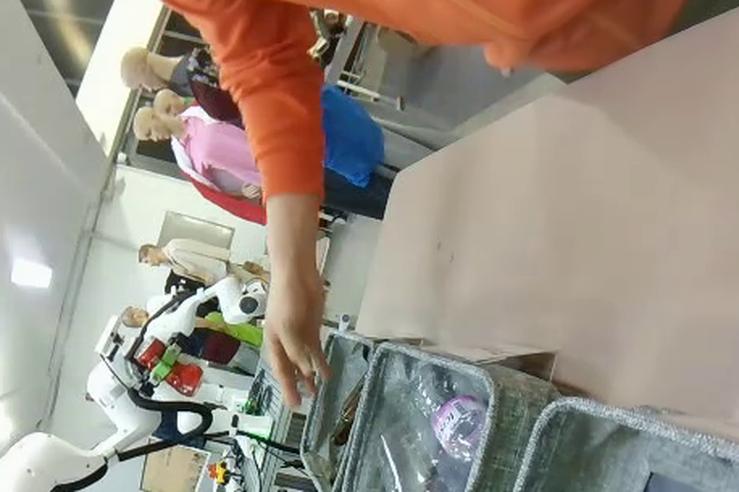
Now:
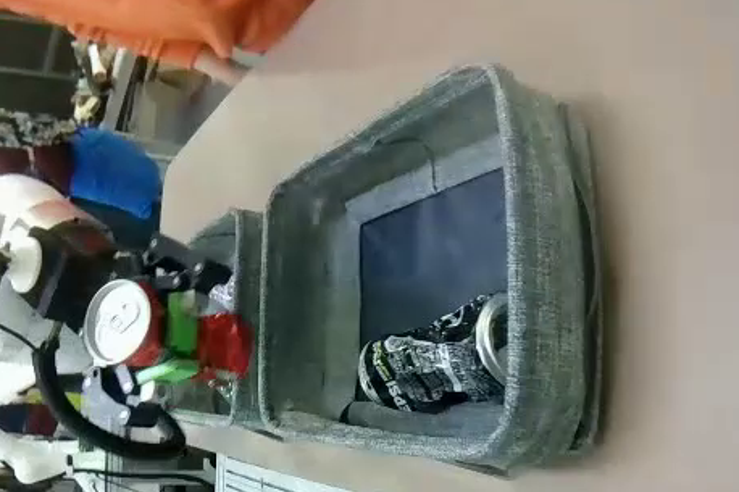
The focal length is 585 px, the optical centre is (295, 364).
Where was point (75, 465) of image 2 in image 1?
[239, 427]
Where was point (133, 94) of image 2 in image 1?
[363, 38]
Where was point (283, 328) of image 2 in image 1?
out of view
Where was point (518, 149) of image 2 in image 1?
out of view
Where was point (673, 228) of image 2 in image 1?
out of view
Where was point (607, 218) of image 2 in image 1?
out of view
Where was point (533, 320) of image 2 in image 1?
out of view
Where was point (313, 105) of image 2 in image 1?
[615, 216]
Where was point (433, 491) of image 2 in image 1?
out of view
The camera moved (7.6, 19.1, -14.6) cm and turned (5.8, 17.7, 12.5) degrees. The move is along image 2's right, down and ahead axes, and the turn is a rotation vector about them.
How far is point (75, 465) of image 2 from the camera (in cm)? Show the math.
Match in image 1: (239, 427)
Lens distortion: too large to triangulate
Depth by eye ≈ 243.0 cm
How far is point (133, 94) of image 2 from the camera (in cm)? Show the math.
Match in image 1: (363, 38)
Lens distortion: too large to triangulate
Depth by eye ≈ 429.8 cm
